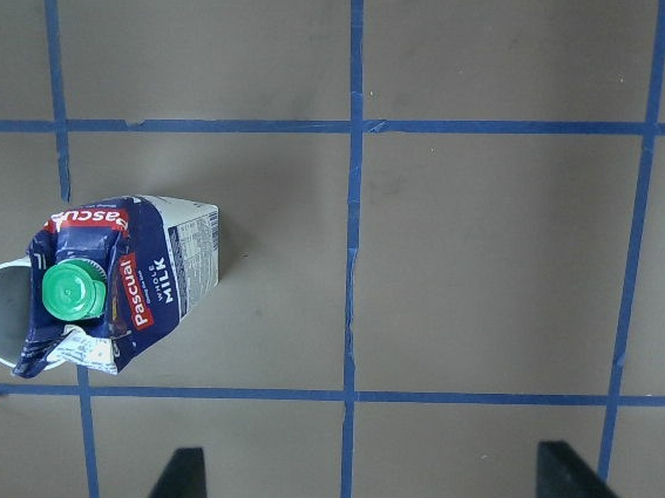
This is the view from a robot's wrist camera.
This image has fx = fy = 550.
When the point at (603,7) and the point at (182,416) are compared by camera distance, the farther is the point at (182,416).
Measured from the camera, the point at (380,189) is 45.7 cm away.
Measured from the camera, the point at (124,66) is 44.2 cm away.
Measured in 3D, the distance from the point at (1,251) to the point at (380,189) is 33.5 cm.
